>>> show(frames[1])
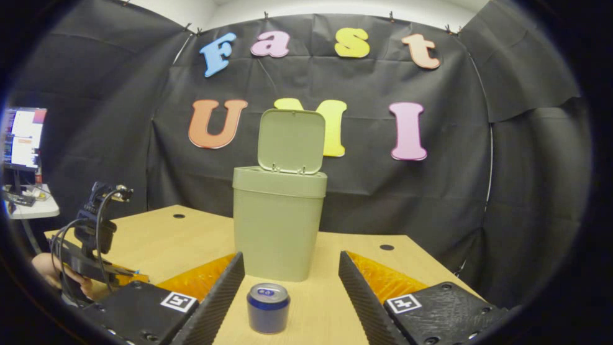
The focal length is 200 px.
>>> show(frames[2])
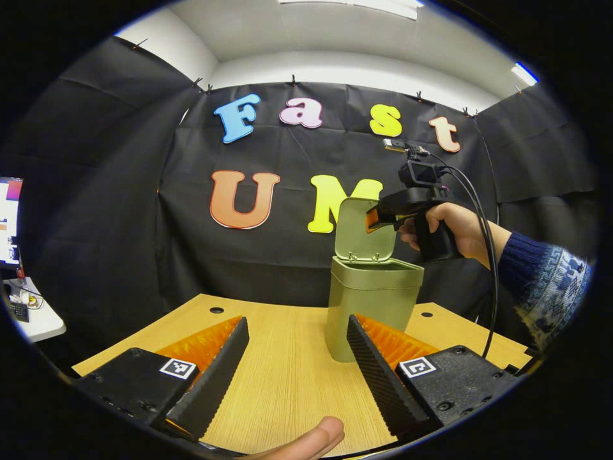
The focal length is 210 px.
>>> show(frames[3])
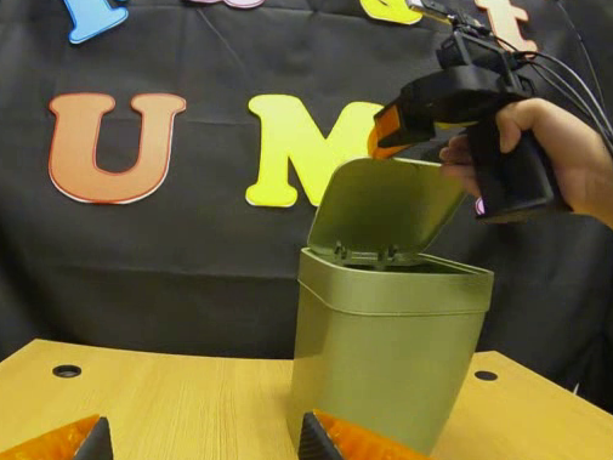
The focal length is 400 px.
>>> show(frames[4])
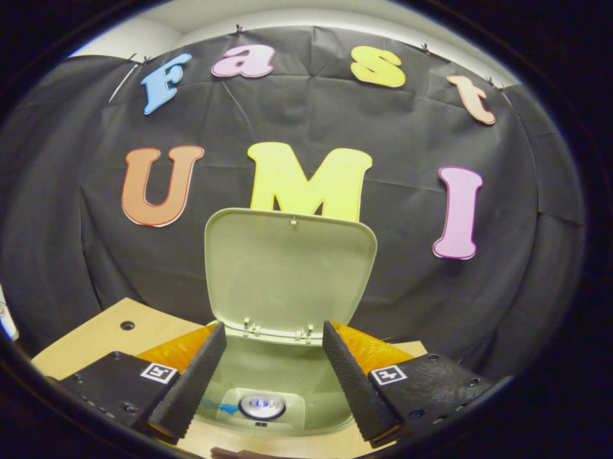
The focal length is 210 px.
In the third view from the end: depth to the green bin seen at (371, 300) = 355 millimetres.
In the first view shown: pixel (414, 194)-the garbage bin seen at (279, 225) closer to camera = The garbage bin seen at (279, 225).
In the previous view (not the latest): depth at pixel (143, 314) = 690 millimetres.
